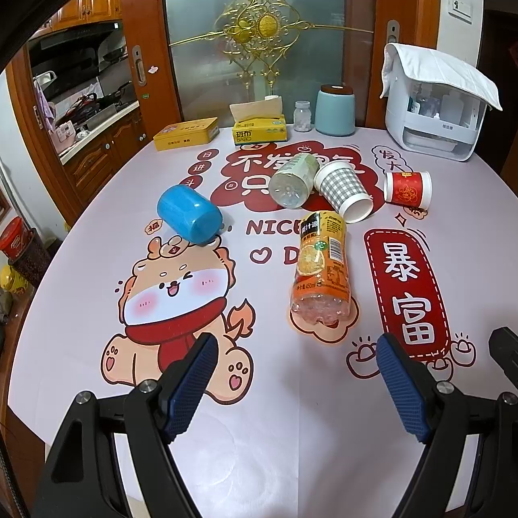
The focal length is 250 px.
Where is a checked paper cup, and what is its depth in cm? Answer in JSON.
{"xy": [343, 190], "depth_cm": 34.2}
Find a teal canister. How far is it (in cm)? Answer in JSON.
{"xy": [335, 110], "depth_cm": 52.8}
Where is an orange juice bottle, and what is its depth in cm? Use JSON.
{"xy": [323, 265], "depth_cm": 24.7}
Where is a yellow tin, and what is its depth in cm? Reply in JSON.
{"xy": [186, 134], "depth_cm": 55.7}
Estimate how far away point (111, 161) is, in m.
1.17
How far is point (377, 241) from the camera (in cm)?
35.1
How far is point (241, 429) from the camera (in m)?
0.20
